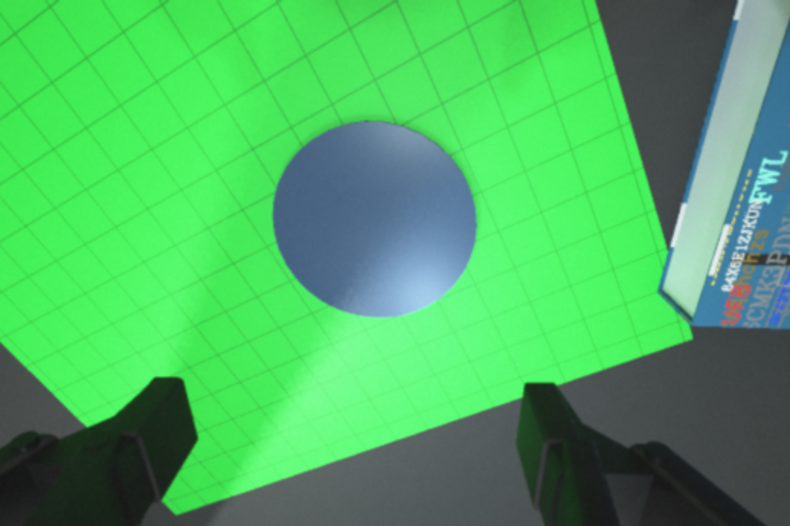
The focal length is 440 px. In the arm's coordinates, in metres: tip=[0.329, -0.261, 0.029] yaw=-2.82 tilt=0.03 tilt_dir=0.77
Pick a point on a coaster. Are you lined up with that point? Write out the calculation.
Coaster: at (374, 218)
Going straight down, the gripper lands at: (391, 249)
Error right in the image ≈ -0.007 m
Error up in the image ≈ 0.016 m
Image right, in the arm's axes = (cos(yaw), sin(yaw)) = (cos(-2.82), sin(-2.82)) = (-0.949, -0.316)
Image up, in the arm's axes = (-sin(yaw), cos(yaw)) = (0.316, -0.949)
Move = error right * image right + error up * image up = -0.007 * (-0.949, -0.316) + 0.016 * (0.316, -0.949) = (0.012, -0.013) m
Goal = tip + move = (0.329, -0.261) + (0.012, -0.013) = (0.341, -0.274) m
Distance to move = sqrt(0.012^2 + (-0.013)^2) = 0.018 m
Lined up (within 0.02 m)? 0.018 < 0.02, so yes
